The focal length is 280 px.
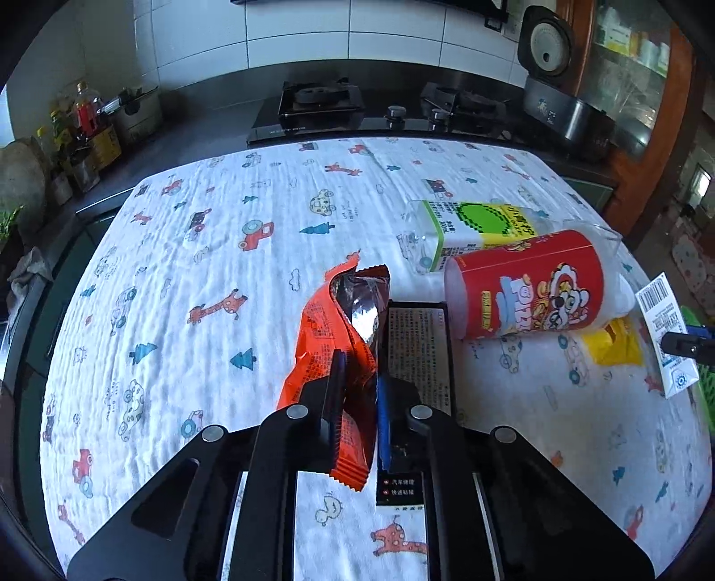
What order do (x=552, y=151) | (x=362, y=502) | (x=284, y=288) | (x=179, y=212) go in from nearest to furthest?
(x=362, y=502) < (x=284, y=288) < (x=179, y=212) < (x=552, y=151)

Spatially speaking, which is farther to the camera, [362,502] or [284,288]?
[284,288]

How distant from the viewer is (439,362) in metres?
0.154

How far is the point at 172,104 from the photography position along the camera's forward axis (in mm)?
608

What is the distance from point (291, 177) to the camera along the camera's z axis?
0.319m

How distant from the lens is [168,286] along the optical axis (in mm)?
208

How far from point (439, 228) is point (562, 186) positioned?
0.389 m

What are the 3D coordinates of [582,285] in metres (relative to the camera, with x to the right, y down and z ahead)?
(0.141, -0.002, 0.133)

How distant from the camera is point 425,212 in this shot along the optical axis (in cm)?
20.4

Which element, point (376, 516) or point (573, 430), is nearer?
point (376, 516)

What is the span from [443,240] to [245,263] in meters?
0.164

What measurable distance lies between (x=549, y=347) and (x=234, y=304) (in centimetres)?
25.3

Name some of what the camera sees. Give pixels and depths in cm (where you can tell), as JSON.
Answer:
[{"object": "black flat pack", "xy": [418, 348], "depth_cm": 16.0}, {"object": "orange wrapper", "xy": [332, 353]}, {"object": "red cup", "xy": [532, 285], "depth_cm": 14.0}, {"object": "tablecloth", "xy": [178, 276], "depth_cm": 21.4}, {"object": "stove", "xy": [321, 102], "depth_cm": 54.9}]

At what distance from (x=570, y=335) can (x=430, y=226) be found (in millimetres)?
158

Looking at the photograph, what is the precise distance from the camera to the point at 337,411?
0.259 feet

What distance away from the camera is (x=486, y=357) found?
17.6cm

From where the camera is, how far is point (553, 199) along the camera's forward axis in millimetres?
334

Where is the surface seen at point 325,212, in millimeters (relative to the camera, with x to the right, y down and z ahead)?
(-35, -78, 273)
